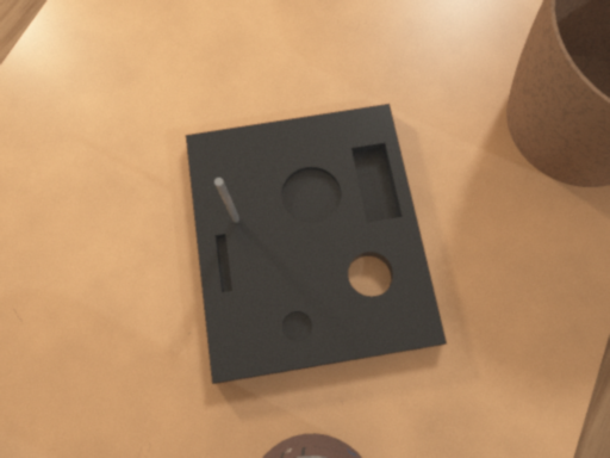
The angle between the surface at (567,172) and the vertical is 11°.
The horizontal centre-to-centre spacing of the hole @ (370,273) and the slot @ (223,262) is 0.089 m.
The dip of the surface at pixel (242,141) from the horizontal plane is 0°.
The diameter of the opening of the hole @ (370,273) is 0.027 m.
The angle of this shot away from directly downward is 17°.
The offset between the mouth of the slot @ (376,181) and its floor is 0.010 m.
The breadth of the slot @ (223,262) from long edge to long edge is 0.006 m.
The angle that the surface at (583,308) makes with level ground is 0°.
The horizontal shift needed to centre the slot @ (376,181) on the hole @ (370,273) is 0.059 m.
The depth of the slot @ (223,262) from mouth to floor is 0.007 m.
